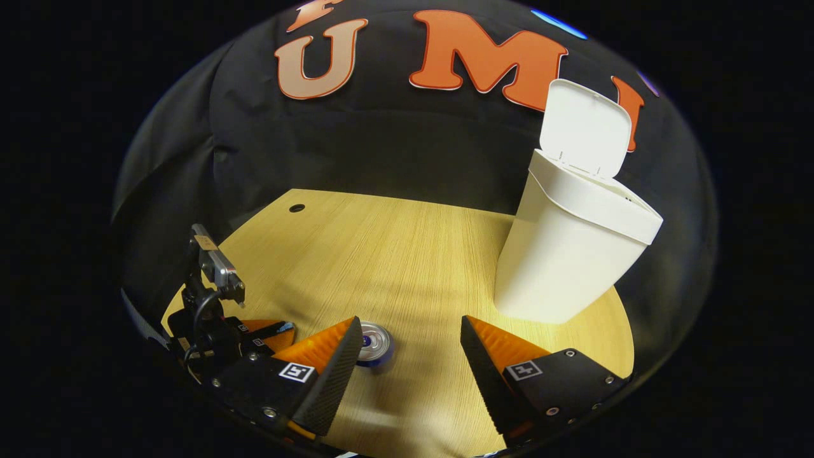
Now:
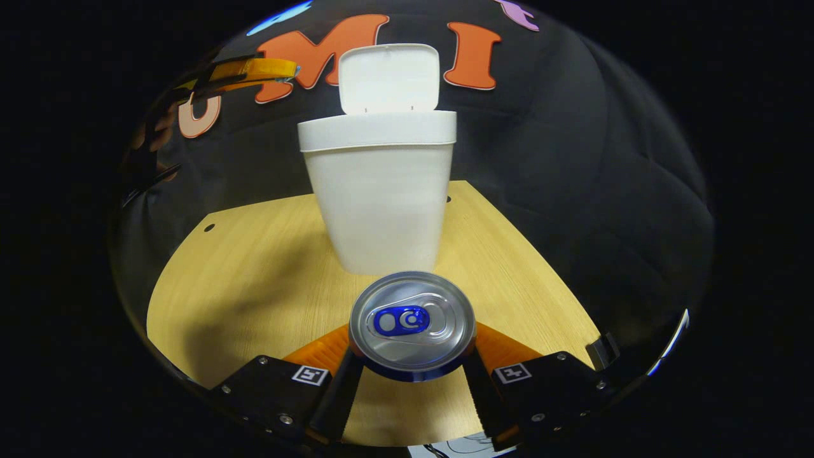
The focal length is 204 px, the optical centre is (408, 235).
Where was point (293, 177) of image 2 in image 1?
[417, 178]
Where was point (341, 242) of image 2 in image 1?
[525, 290]
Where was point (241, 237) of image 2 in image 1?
[350, 235]
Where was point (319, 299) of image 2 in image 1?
hidden
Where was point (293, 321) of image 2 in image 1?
[449, 360]
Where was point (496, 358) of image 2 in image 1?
on the gripper
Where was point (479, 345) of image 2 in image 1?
on the gripper
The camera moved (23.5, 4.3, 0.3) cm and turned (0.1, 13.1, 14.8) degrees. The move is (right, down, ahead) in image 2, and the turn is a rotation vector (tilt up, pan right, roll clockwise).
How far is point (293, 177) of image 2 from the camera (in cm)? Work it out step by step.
Same point in image 1: (417, 178)
Lens distortion: too large to triangulate
Depth ≈ 56.5 cm
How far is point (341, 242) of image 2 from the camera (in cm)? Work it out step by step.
Same point in image 1: (525, 290)
Lens distortion: too large to triangulate
Depth ≈ 29.8 cm
